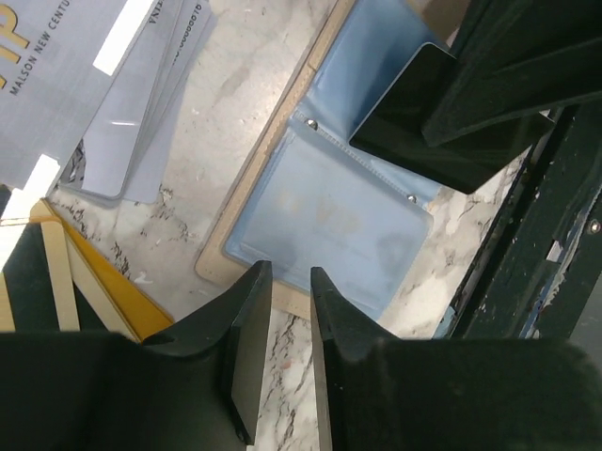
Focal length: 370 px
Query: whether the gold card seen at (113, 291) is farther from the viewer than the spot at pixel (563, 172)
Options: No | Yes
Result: No
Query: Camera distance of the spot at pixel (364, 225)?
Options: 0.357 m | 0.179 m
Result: 0.179 m
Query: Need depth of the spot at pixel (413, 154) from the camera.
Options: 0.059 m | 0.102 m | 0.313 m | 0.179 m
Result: 0.179 m
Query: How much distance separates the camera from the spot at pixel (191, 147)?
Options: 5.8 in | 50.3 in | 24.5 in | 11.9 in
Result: 5.8 in
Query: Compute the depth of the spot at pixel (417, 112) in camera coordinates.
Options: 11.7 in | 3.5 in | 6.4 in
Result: 6.4 in
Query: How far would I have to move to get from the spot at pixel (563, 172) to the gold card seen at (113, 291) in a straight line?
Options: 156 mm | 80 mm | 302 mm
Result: 302 mm
